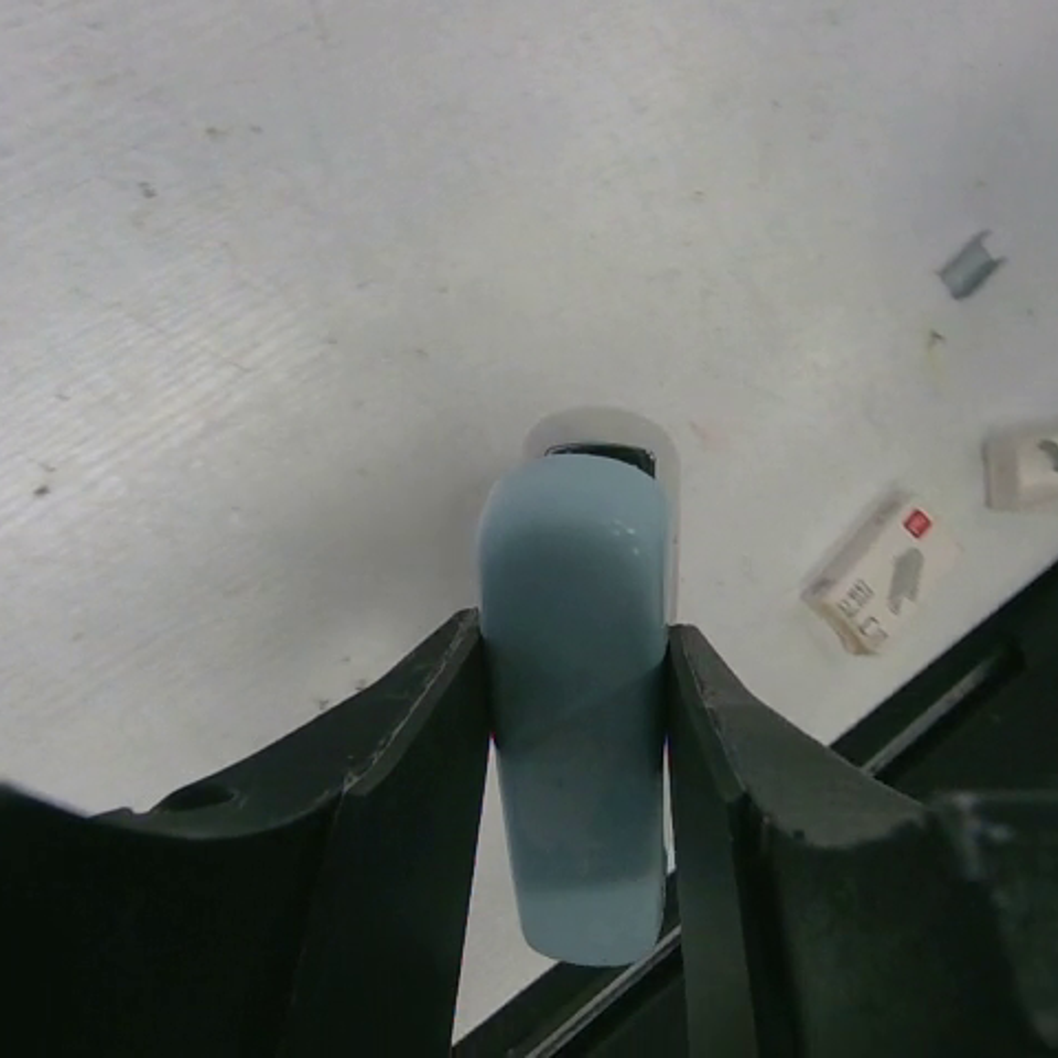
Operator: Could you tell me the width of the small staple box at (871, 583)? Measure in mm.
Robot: 34 mm
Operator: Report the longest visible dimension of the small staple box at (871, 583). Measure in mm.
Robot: 53 mm
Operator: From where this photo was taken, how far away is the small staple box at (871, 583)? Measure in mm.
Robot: 300 mm
